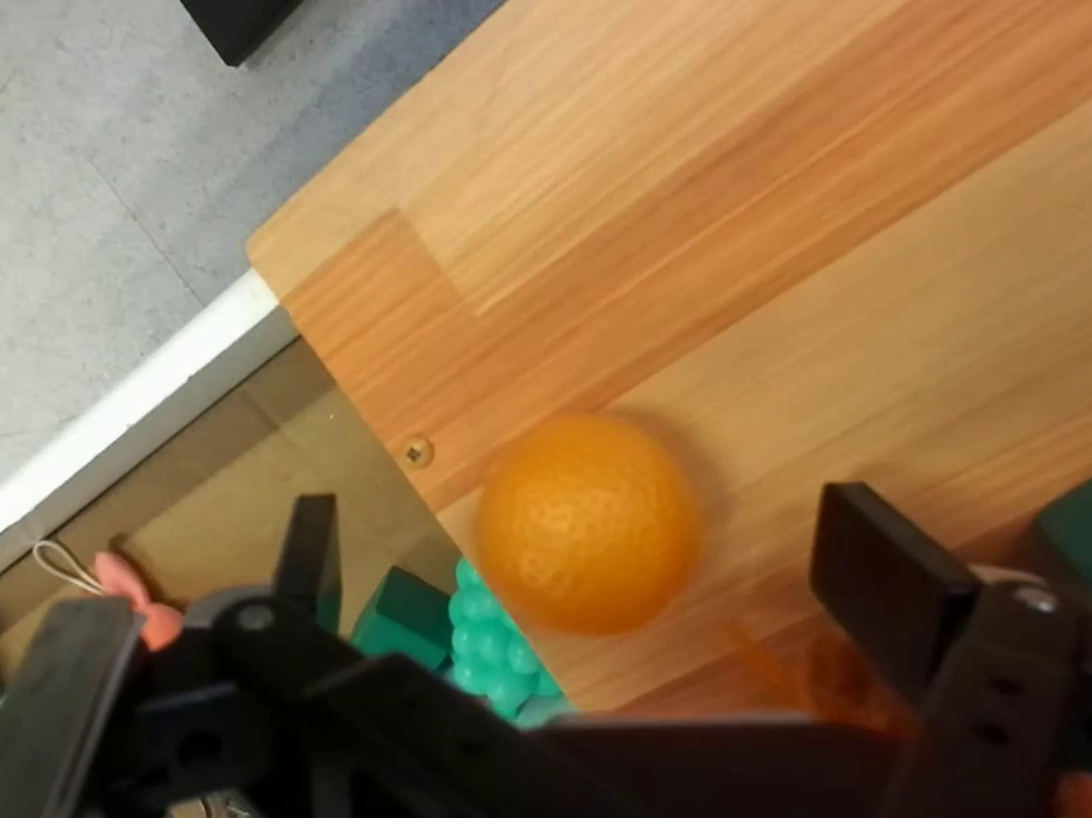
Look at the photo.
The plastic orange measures 4 centimetres across.
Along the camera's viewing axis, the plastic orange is 15 centimetres out.
